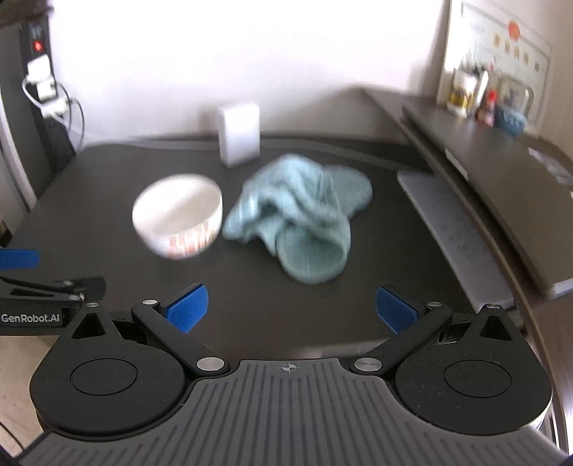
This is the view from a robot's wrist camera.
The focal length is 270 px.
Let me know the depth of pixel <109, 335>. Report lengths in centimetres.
~6.4 cm
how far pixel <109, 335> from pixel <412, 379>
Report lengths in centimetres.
~8.6 cm
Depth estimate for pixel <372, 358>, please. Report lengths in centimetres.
~6.4 cm
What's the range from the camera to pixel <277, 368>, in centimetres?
~6.1 cm
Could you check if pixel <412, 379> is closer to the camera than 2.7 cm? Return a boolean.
false
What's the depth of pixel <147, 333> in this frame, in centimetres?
~7.4 cm
